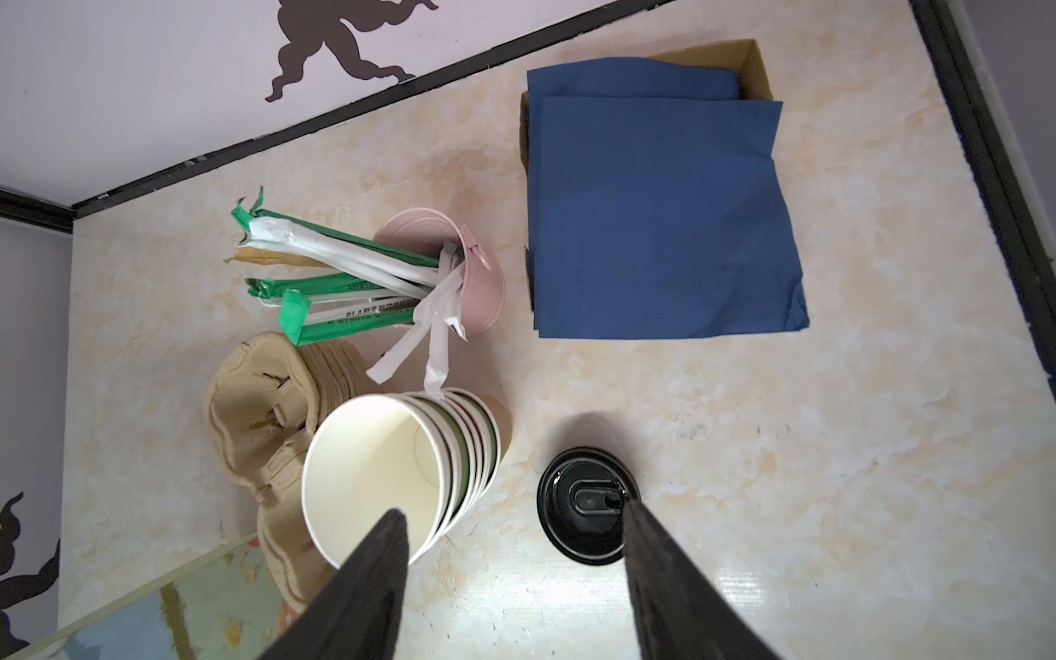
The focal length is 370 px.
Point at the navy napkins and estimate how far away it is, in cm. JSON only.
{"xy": [658, 217], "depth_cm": 31.4}
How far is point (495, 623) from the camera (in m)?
0.364
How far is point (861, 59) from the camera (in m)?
0.343
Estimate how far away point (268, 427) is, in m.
0.339
